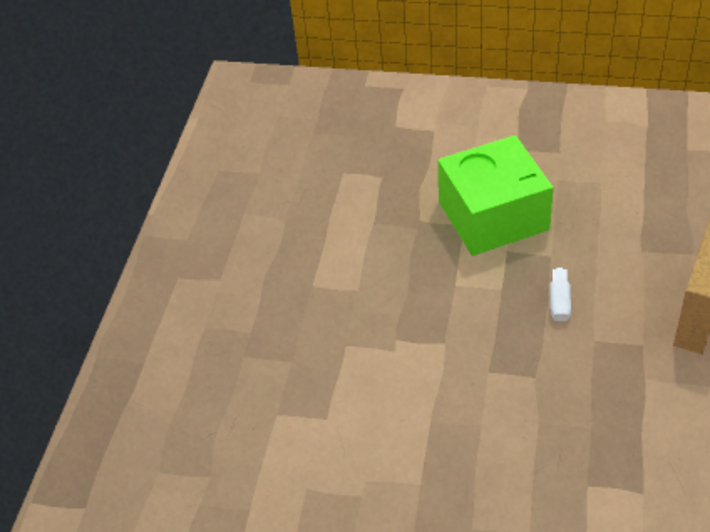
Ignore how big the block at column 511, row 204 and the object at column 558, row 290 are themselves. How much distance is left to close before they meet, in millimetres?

48 mm

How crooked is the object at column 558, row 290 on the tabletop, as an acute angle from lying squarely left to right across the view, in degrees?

85°

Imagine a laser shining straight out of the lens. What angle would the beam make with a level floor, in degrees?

49°

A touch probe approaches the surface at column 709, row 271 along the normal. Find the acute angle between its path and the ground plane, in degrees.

90°

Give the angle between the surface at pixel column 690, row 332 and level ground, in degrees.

90°

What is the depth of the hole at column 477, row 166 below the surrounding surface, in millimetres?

5 mm

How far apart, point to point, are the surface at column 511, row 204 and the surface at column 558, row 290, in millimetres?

81 mm

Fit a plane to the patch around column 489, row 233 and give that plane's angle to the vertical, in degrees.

0°

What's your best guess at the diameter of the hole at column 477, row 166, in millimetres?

31 mm

